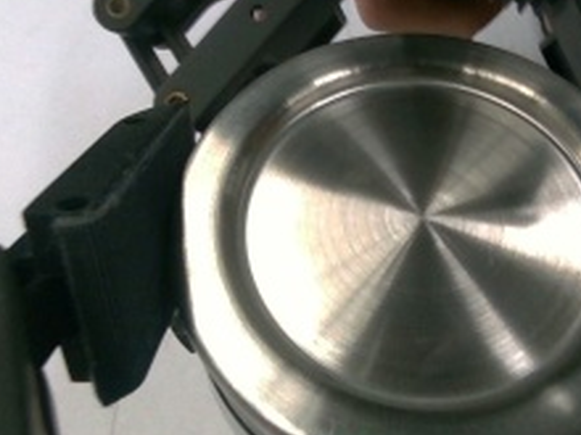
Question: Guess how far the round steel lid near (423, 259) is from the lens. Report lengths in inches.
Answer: 3.1 inches

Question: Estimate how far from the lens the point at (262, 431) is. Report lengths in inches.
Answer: 2.9 inches

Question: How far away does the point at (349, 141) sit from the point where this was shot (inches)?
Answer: 3.5 inches

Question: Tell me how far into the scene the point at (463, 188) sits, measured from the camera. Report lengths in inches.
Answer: 3.3 inches

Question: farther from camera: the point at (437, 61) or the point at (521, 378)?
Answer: the point at (437, 61)

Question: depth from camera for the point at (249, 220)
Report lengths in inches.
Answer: 3.3 inches

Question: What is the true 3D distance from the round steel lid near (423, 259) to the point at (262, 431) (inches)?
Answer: 1.2 inches

